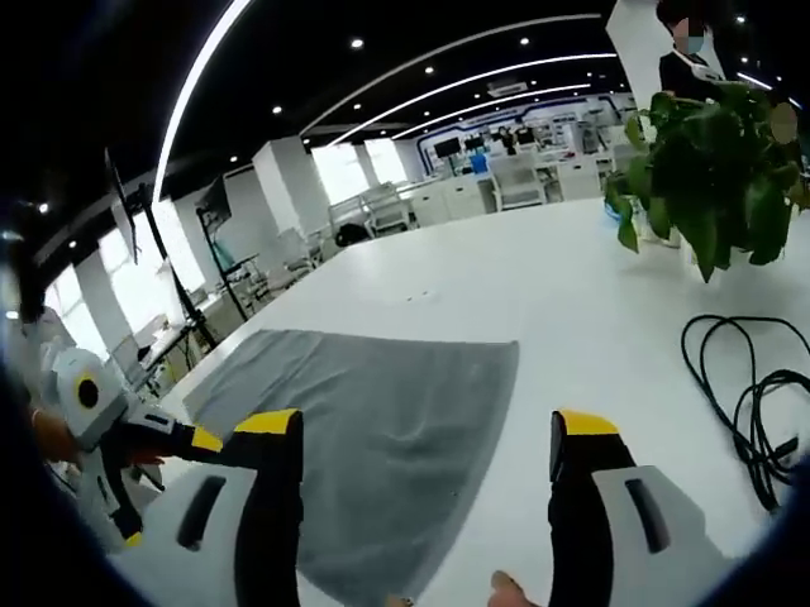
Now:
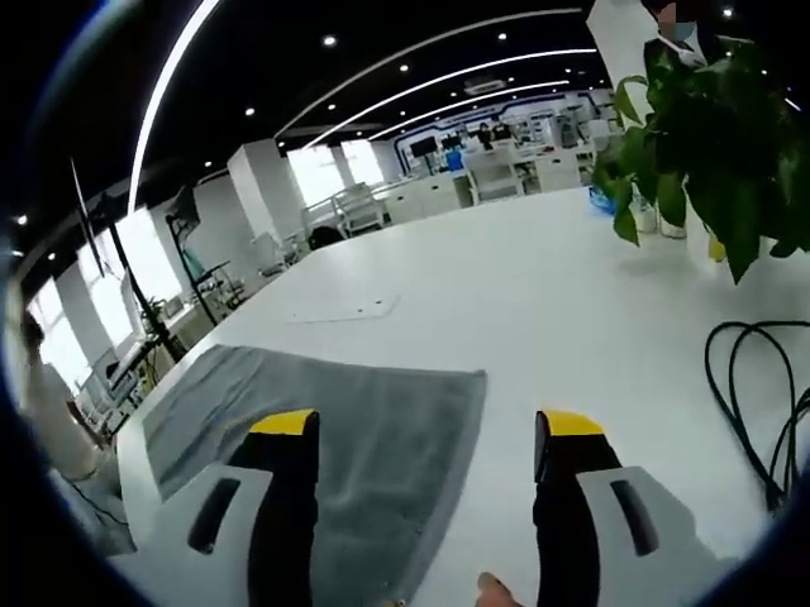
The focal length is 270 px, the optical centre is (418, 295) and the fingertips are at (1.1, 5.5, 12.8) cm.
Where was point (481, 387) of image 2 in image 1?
[515, 358]
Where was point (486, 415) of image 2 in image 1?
[517, 386]
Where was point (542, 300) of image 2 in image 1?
[558, 295]
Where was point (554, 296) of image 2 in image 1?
[568, 293]
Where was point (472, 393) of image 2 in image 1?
[507, 363]
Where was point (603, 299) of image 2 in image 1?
[606, 296]
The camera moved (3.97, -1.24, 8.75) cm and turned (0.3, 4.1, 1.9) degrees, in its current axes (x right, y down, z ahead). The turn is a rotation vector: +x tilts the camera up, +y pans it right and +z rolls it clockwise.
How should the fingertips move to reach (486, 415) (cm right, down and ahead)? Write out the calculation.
Match in image 1: (517, 386)
Lens distortion: too large to triangulate
Depth by eye ≈ 19.8 cm
Right of the camera ≈ 5.5 cm
Down from the camera ≈ 9.8 cm
From the fingertips = (right, down, depth) - fingertips = (5.5, 9.8, 19.8) - (1.1, 5.5, 12.8) = (4.4, 4.3, 7.0) cm
Would the fingertips close on that exact spot? no
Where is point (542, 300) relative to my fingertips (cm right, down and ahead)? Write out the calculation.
Match in image 1: (558, 295)
Lens distortion: small
With the camera's turn undone = (558, 295) rotated by (-0.3, -4.1, -1.9) degrees = (534, 292)
Disparity in x = 534 - 542 = -8 px, too small to triangulate
Depth by eye ≈ 30.3 cm
Right of the camera ≈ 15.0 cm
Down from the camera ≈ 0.6 cm
From the fingertips = (right, down, depth) - fingertips = (15.0, 0.6, 30.3) - (1.1, 5.5, 12.8) = (13.9, -4.9, 17.5) cm
Would the fingertips close on that exact spot? no
